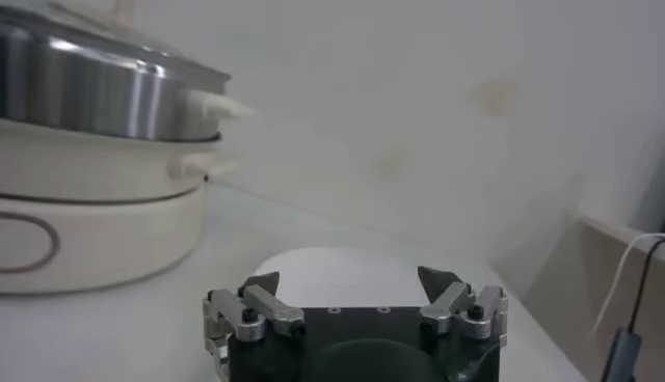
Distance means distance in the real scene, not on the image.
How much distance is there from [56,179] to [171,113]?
10.2cm

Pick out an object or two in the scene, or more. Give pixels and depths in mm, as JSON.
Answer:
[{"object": "steamer", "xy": [95, 167], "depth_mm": 273}]

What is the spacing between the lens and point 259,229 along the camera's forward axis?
1.835 feet

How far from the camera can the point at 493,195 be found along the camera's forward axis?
0.69m

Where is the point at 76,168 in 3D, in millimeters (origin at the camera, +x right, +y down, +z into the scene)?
(-203, -22, 266)

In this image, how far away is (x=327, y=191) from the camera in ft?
2.31

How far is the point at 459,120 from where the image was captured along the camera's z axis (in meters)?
0.66

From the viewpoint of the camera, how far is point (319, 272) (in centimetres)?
44.6

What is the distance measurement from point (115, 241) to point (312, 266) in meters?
0.22

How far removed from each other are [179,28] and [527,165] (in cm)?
74.2

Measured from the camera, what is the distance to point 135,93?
10.77 inches

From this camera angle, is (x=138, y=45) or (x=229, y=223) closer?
(x=138, y=45)

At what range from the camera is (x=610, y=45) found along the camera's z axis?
0.61 meters

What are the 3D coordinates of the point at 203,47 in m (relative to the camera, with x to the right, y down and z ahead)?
(-0.264, -0.301, 0.681)

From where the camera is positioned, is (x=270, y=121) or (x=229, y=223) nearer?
(x=229, y=223)

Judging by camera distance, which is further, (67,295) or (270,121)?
(270,121)

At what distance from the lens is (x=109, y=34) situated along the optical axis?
0.822 ft

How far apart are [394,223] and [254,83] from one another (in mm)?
402
